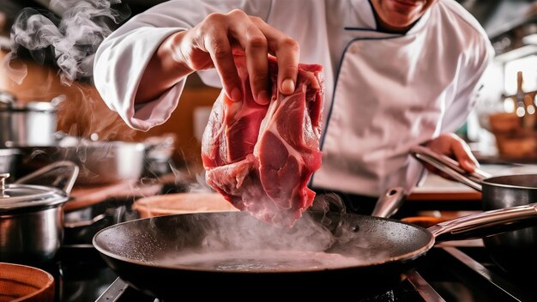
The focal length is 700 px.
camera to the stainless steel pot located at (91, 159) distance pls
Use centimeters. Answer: ~149.4 centimeters
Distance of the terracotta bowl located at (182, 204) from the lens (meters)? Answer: ~1.130 meters
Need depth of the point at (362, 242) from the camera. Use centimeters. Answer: ~88.3 centimeters
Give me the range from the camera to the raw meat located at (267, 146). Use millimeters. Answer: ~798 millimeters
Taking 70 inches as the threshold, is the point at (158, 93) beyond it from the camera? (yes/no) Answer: no
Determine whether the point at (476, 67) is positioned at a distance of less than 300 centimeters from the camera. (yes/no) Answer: yes
